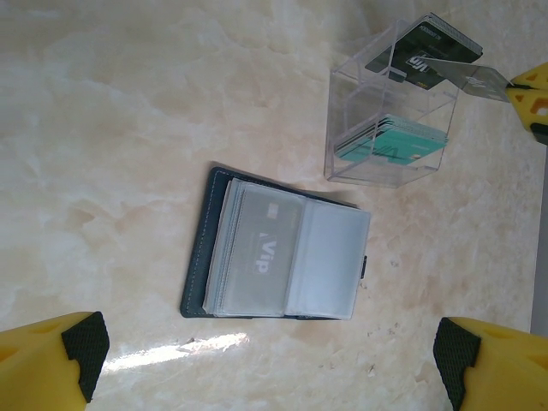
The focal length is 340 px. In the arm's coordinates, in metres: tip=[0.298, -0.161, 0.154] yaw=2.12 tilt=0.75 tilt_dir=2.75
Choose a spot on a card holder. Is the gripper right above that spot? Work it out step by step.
Card holder: at (333, 261)
Spot straight below the gripper: (133, 255)
Offset right in the image ≈ 0.156 m
Offset up in the image ≈ -0.019 m
Image right, in the arm's axes = (cos(yaw), sin(yaw)) = (cos(2.12), sin(2.12)) = (-0.522, 0.853)
Image up, in the arm's axes = (-sin(yaw), cos(yaw)) = (-0.853, -0.522)
Move = offset right * image right + offset up * image up = 0.156 * (-0.522, 0.853) + (-0.019) * (-0.853, -0.522) = (-0.065, 0.143) m
Target = tip + move = (0.298, -0.161) + (-0.065, 0.143) = (0.233, -0.018) m
Distance to move = sqrt((-0.065)^2 + 0.143^2) = 0.157 m
Lined up (within 0.02 m)? 0.157 >= 0.02, so no
